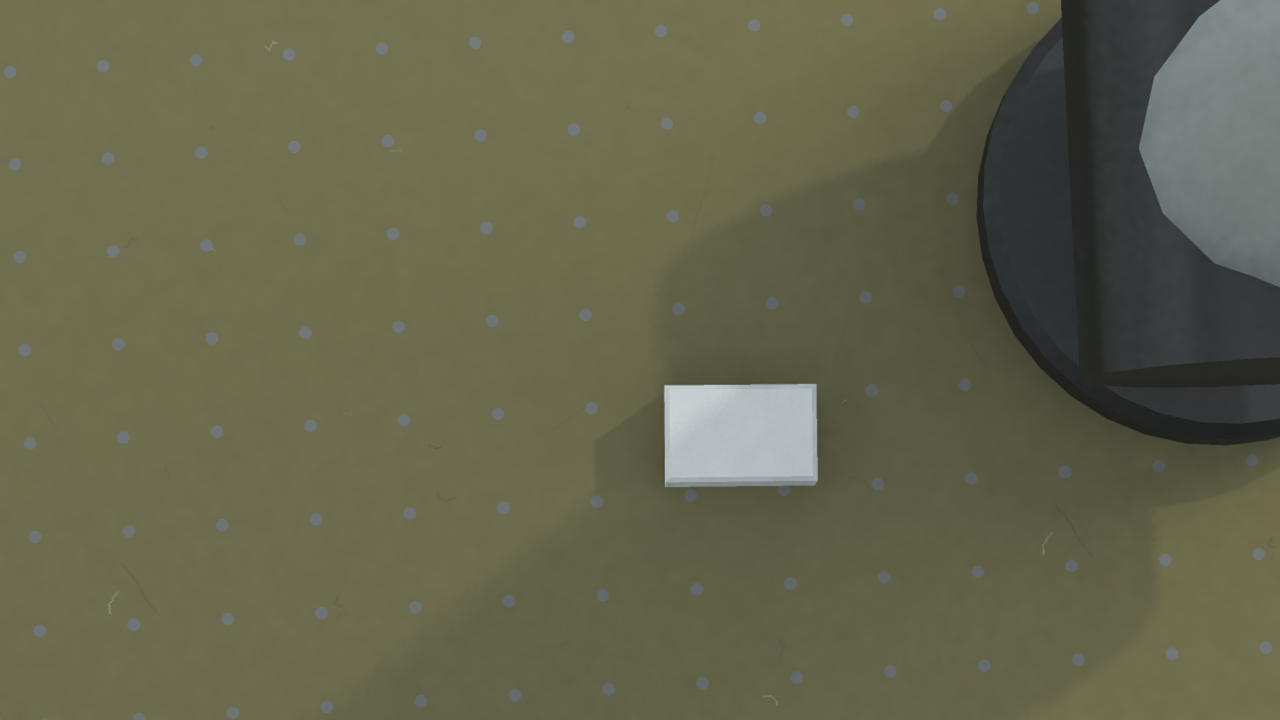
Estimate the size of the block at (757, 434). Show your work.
True span ≈ 4.1 cm
Endpoints: (665, 436), (816, 434)
Span in pixels = √((816 - 665)² + (436 - 434)²) = 151 px
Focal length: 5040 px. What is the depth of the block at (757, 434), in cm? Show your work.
Distance = focal length × true span / span in pixels = 5040 × 4.1 / 151 = 136.8 cm
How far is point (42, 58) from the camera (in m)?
1.402
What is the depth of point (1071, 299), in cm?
136.2
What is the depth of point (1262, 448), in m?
1.394
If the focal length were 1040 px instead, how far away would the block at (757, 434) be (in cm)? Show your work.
Distance = focal length × true span / span in pixels = 1040 × 4.1 / 151 = 28.2 cm
